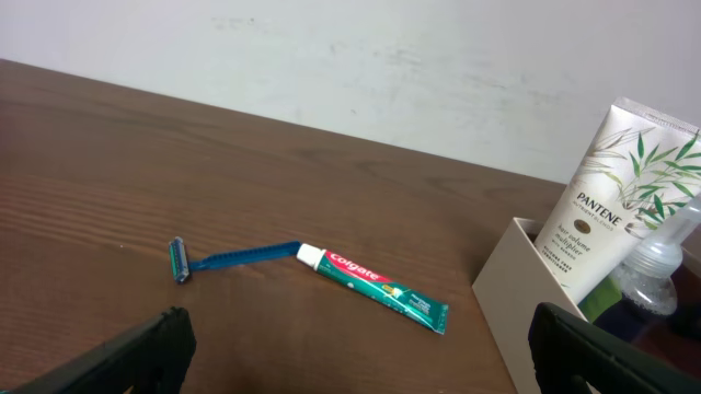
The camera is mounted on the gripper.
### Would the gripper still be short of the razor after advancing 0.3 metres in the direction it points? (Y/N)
N

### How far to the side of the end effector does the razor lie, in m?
0.106 metres left

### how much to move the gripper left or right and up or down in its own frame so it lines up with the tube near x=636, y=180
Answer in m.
0.190 metres right; 0.020 metres down

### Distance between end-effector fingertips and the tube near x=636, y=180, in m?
0.240 metres

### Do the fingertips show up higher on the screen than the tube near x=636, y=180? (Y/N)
N

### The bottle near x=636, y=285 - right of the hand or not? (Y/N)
Y

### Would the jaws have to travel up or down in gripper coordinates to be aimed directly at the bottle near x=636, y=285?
down

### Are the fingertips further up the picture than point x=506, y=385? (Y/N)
Y

